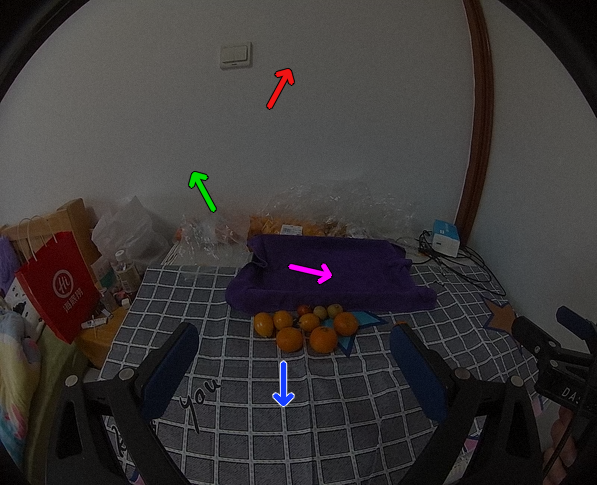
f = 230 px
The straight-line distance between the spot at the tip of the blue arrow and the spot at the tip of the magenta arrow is 29.1 centimetres.
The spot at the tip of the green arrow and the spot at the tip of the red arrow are 40.6 centimetres apart.
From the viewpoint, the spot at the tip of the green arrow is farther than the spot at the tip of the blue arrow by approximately 35.8 centimetres.
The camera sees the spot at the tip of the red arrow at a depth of 46.8 centimetres.
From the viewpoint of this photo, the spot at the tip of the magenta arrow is 48.6 centimetres away.
